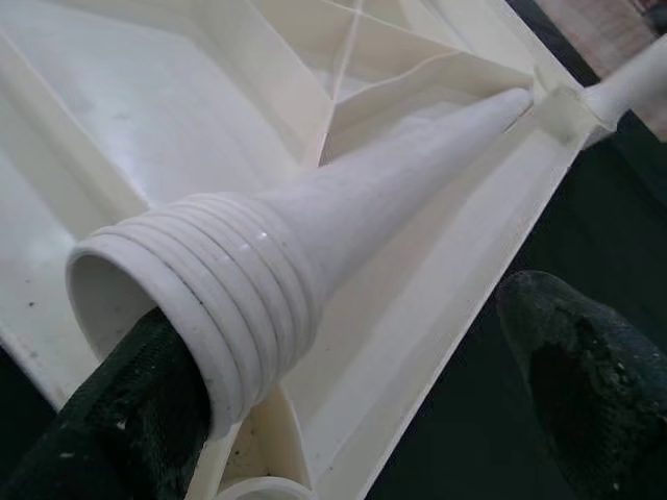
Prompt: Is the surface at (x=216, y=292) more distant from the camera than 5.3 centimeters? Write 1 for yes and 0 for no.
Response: 1

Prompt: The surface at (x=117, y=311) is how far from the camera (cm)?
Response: Roughly 7.9 centimeters

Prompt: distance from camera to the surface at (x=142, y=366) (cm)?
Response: Roughly 6.2 centimeters

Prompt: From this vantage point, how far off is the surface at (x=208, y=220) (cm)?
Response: Roughly 7.2 centimeters

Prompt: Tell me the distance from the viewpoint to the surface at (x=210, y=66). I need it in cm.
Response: Roughly 17.3 centimeters

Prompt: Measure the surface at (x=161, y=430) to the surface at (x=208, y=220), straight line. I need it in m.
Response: Roughly 0.034 meters

